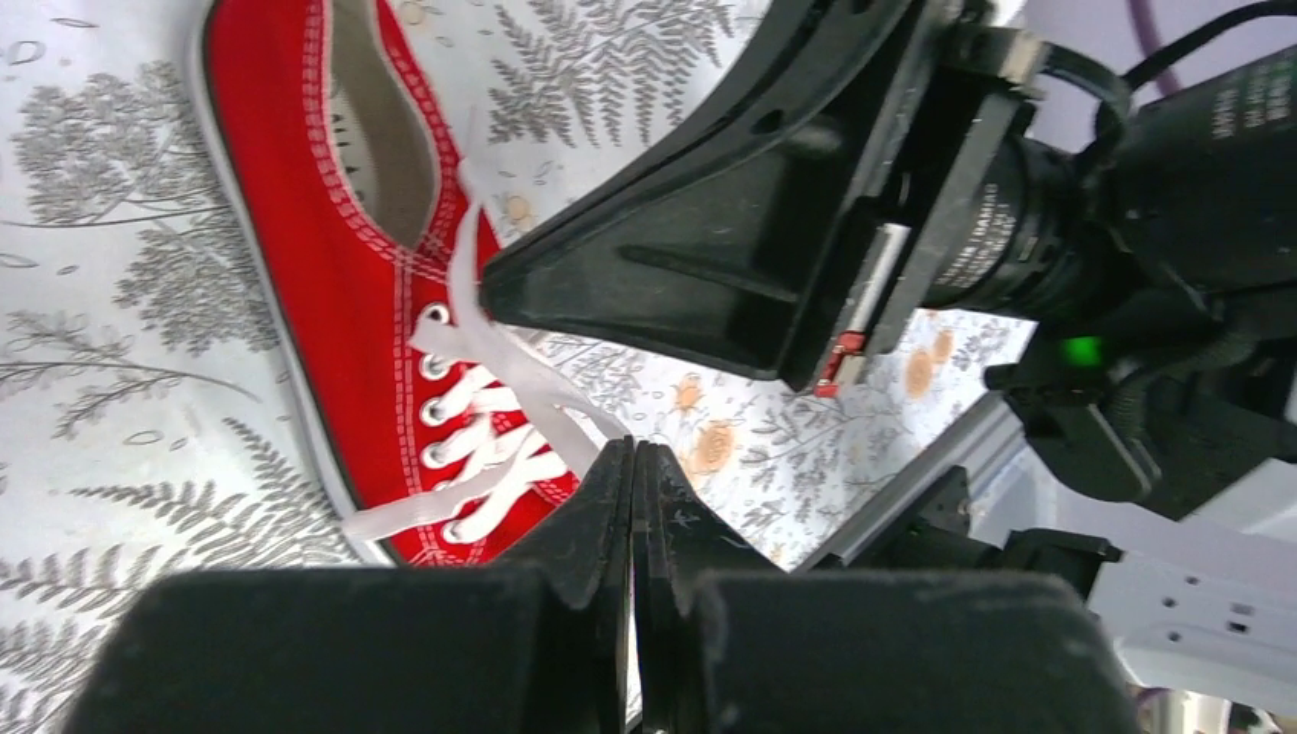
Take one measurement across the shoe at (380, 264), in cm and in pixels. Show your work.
Physical span: about 7.3 cm
Endpoints: (277, 322), (481, 208)
Span in the image = sqrt((481 - 277)^2 + (322 - 208)^2) = 234 px
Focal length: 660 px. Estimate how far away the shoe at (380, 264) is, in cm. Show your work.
Depth = focal length * physical span / span in the image = 660 * 7.3 / 234 = 20.6 cm
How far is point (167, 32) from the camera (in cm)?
19.7
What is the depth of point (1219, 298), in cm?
18.6
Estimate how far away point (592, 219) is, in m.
0.157
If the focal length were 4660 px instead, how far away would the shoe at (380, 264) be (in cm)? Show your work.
Depth = focal length * physical span / span in the image = 4660 * 7.3 / 234 = 145.4 cm
